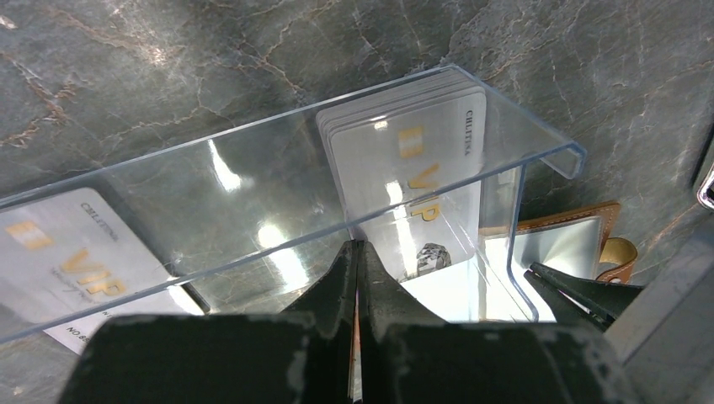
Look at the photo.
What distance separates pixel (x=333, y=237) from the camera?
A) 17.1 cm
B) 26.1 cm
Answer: A
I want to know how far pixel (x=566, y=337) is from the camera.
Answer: 3.2 cm
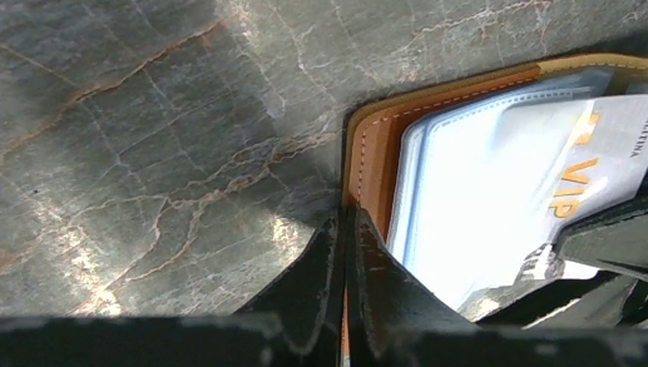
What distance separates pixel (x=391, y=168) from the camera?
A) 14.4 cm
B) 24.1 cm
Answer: A
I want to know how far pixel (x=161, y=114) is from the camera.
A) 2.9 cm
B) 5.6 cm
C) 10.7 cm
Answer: C
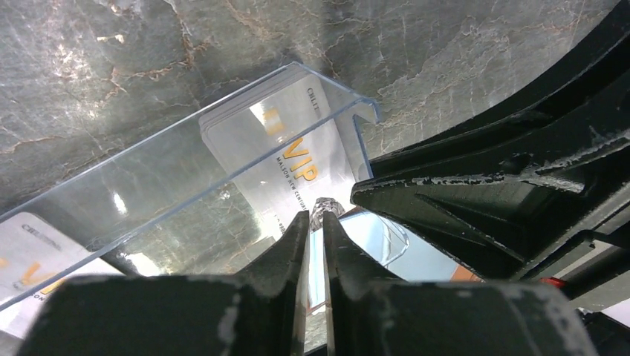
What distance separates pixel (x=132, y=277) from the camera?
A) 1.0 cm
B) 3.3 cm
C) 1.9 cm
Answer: B
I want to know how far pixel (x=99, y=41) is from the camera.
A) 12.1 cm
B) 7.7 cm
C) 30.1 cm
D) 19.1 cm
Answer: A
